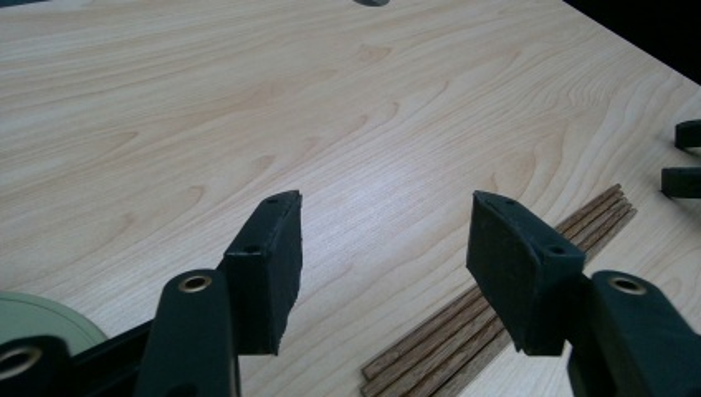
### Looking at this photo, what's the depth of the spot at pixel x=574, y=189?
27.5 cm

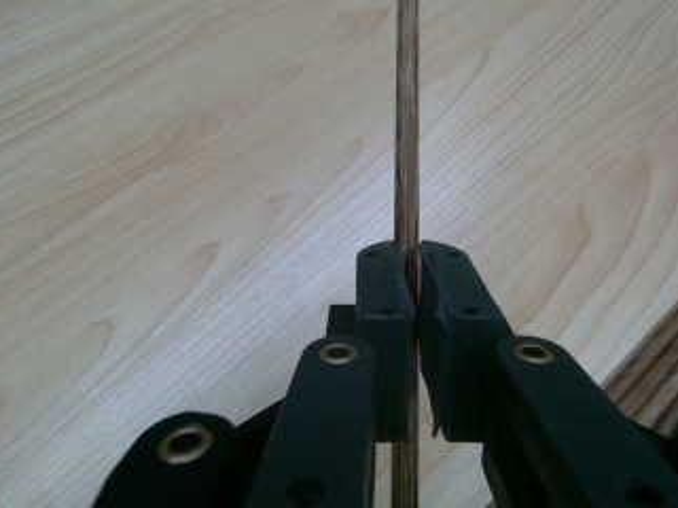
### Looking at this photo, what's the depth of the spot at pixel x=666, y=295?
18.3 cm

